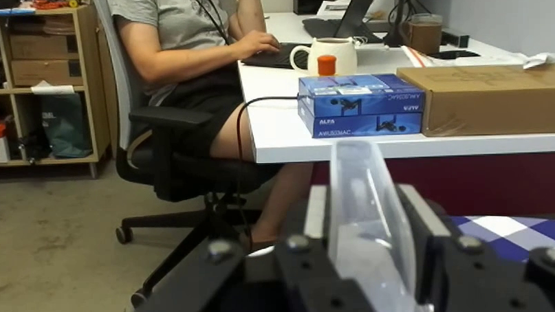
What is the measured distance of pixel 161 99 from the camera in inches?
50.89

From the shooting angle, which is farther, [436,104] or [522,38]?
[522,38]

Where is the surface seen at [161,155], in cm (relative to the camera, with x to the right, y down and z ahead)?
(-31.1, -0.1, 134.6)

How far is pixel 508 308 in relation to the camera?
0.098m

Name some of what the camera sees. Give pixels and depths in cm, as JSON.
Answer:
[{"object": "seated person", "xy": [183, 18], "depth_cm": 133.0}, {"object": "handle", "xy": [371, 243], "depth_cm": 15.4}]

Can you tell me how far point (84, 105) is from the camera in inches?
83.19

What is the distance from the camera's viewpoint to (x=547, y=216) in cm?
96.6

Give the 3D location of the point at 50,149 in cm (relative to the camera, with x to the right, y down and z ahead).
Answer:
(-100.2, -2.9, 220.0)

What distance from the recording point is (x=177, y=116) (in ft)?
3.902

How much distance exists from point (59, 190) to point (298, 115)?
160.7 cm

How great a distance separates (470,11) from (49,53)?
1.565 metres

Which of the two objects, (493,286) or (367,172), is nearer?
(493,286)

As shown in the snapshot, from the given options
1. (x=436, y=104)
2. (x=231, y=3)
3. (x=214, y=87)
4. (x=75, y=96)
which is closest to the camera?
(x=436, y=104)

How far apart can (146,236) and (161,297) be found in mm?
1825

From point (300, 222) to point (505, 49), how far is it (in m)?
1.425

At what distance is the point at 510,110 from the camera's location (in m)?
0.853

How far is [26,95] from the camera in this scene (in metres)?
2.089

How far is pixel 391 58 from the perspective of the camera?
1.300 m
